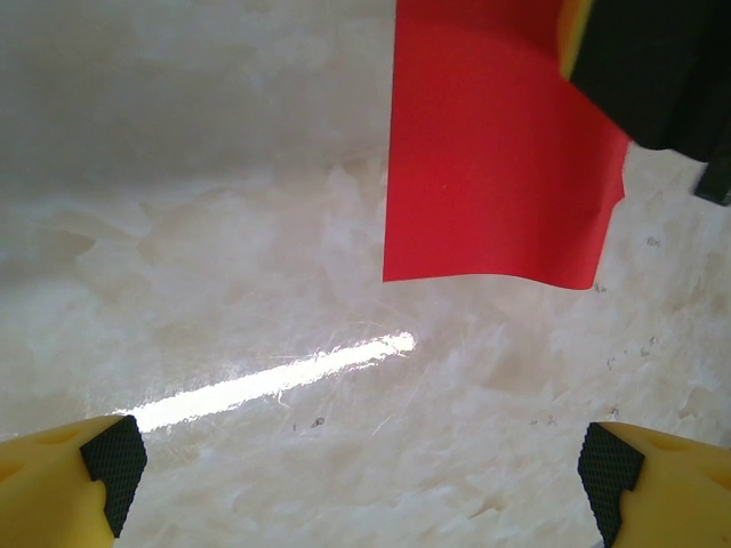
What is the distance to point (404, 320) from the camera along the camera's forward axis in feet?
0.637

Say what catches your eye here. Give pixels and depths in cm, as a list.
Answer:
- paper [491, 159]: 19.9 cm

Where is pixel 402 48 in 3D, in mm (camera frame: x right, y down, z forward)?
(17, -86, 168)

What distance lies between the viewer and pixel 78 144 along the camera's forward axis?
4.94 inches

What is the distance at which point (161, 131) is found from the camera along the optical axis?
0.135m

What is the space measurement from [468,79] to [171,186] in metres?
0.125

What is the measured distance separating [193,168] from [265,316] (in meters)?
0.056

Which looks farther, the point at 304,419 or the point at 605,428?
the point at 304,419

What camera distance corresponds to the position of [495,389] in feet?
0.761

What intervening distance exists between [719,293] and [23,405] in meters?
0.420

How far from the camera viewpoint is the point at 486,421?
0.766 ft

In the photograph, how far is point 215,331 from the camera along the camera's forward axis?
0.510 feet

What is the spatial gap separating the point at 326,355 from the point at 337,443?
4.1 centimetres

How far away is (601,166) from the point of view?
0.706 ft

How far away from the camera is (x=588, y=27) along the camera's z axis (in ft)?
0.435

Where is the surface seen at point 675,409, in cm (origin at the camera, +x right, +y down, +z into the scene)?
(24.0, 9.9, 33.5)

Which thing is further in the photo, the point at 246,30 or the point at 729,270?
the point at 729,270

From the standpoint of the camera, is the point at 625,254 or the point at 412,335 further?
the point at 625,254
